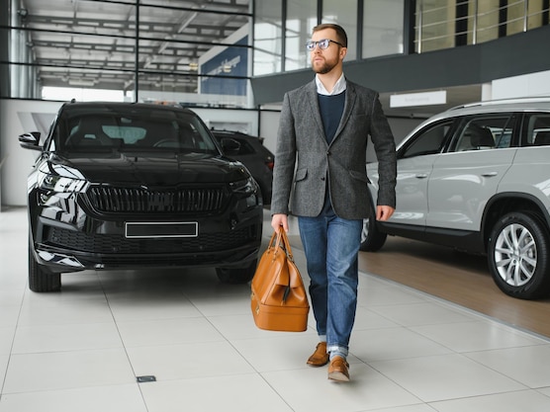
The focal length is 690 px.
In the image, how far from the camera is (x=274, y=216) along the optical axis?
3534 mm

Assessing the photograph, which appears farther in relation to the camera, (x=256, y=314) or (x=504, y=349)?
(x=504, y=349)

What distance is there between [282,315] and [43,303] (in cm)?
250

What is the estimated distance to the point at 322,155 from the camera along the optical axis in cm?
343

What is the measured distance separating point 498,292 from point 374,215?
2.25 m

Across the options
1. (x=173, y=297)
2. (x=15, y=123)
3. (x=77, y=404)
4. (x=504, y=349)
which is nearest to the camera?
(x=77, y=404)

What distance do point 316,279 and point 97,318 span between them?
5.98 ft

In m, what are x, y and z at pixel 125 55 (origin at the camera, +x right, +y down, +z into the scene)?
(-3.65, -3.67, 16.79)

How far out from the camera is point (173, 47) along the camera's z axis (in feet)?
56.4

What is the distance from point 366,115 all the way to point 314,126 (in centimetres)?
28

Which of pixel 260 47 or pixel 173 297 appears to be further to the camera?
pixel 260 47

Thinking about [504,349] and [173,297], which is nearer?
[504,349]

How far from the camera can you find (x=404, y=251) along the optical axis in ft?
27.0

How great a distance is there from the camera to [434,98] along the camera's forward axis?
39.7 feet

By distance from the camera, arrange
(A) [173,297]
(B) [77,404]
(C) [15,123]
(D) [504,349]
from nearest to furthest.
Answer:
1. (B) [77,404]
2. (D) [504,349]
3. (A) [173,297]
4. (C) [15,123]

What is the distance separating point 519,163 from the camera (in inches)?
219

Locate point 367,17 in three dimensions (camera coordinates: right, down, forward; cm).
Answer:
(189, -386, 1400)

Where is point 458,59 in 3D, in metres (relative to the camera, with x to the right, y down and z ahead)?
(3.14, -2.50, 11.69)

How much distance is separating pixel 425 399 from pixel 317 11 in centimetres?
1340

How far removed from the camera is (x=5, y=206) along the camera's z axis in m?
14.8

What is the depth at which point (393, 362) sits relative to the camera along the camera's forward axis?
3830mm

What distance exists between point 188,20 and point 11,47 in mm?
4351

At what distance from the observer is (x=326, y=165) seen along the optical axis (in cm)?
341
